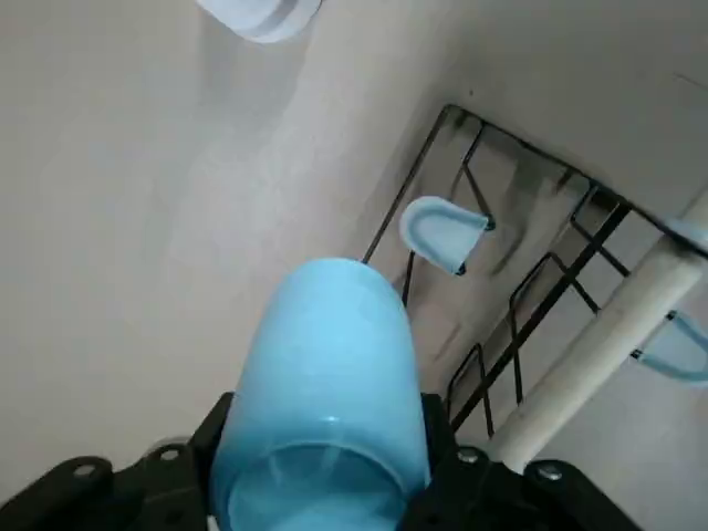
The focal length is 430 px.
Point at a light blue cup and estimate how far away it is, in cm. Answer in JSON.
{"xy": [323, 450], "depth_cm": 9.4}
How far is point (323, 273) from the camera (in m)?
0.152
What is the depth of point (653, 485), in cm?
35.3
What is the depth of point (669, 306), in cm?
11.6
